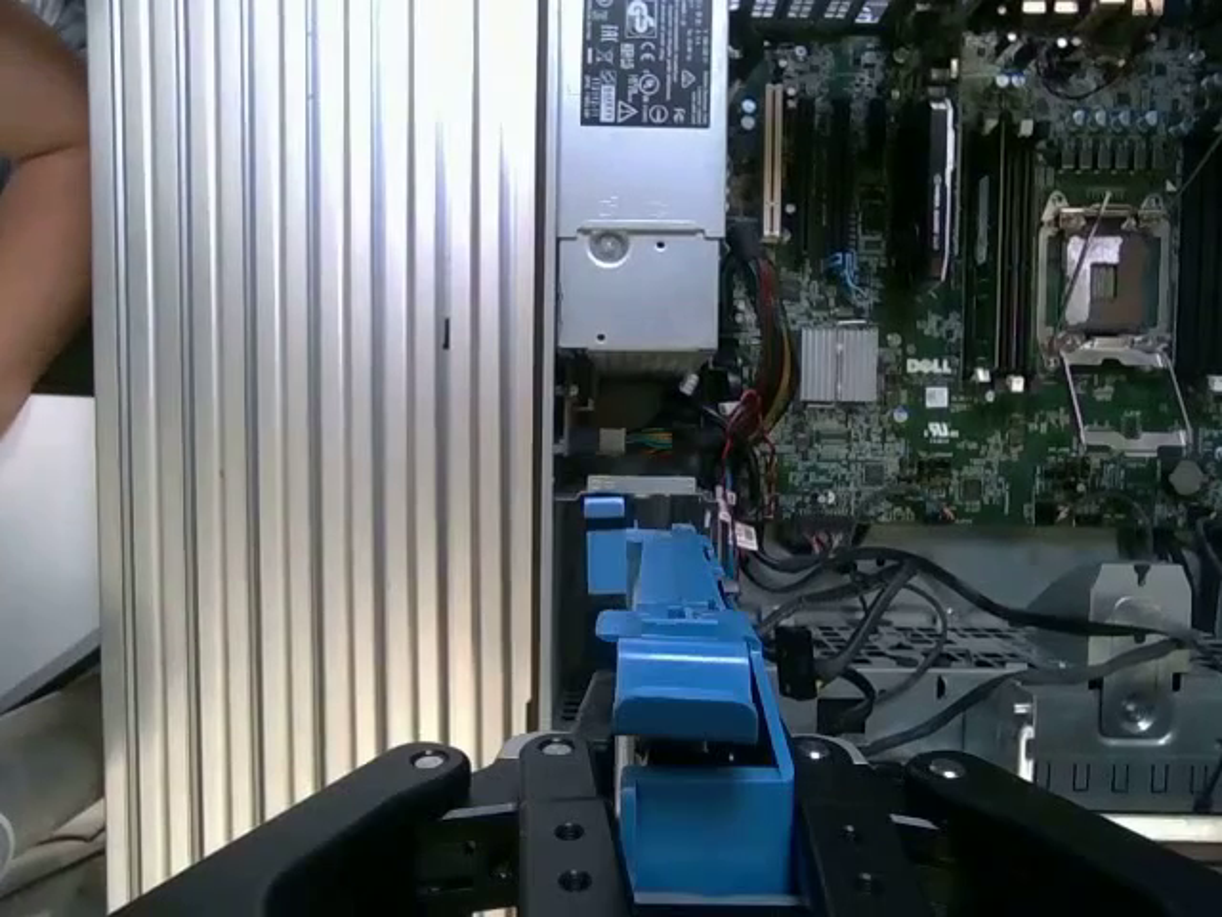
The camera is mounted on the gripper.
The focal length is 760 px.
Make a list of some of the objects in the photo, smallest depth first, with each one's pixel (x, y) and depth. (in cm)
1. black cable: [978, 694], 34.4 cm
2. black cable: [852, 721], 36.4 cm
3. black cable: [932, 656], 36.6 cm
4. black cable: [799, 562], 43.5 cm
5. green motherboard: [974, 405], 44.1 cm
6. black cable: [873, 579], 45.2 cm
7. black cable: [927, 568], 45.2 cm

